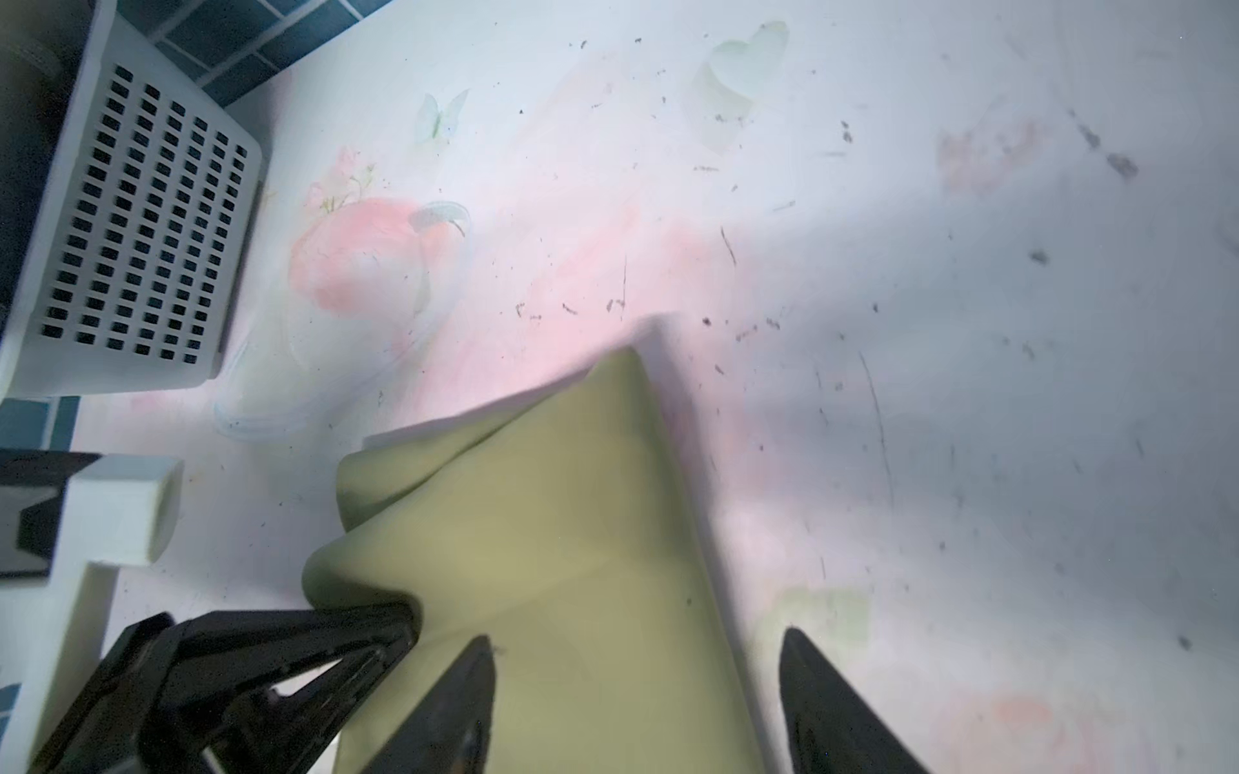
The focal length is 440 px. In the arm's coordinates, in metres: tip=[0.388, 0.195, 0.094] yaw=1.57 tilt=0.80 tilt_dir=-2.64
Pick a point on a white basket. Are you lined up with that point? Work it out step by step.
White basket: pixel (118, 315)
Going straight down, the gripper lands at: (712, 594)
Error right in the image ≈ -0.377 m
Error up in the image ≈ 0.146 m
Image right, in the arm's axes = (cos(yaw), sin(yaw)) = (cos(1.57), sin(1.57)) = (0.001, 1.000)
Image up, in the arm's axes = (-sin(yaw), cos(yaw)) = (-1.000, 0.001)
Move = error right · image right + error up · image up = -0.377 · (0.001, 1.000) + 0.146 · (-1.000, 0.001) = (-0.146, -0.377) m
Target = tip + move = (0.388, 0.195) + (-0.146, -0.377) = (0.242, -0.182) m
Length of the move = √((-0.146)² + (-0.377)²) = 0.404 m
Lined up (within 0.02 m)? 0.404 ≥ 0.02, so no
